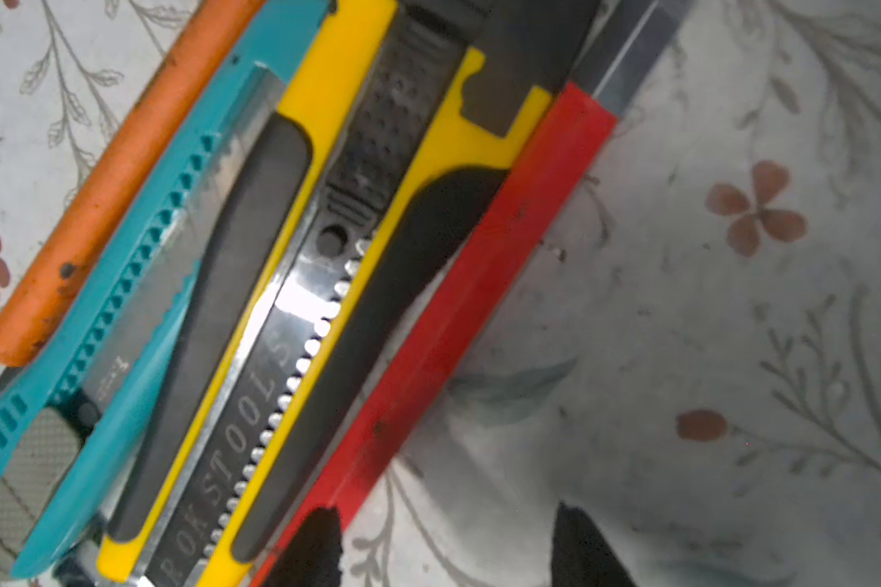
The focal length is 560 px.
Is the x-value of the teal cutter seen at (144, 268) larger than that of the red-sleeved hex key seen at (457, 287) in the image?
no
Is there more horizontal room between the teal cutter seen at (144, 268) and the left edge of the photo than between it and the right edge?
no
Rotate the picture so its left edge becomes the top. Is the red-sleeved hex key seen at (457, 287) now above or below the orange-sleeved hex key seen at (232, 34)?
below
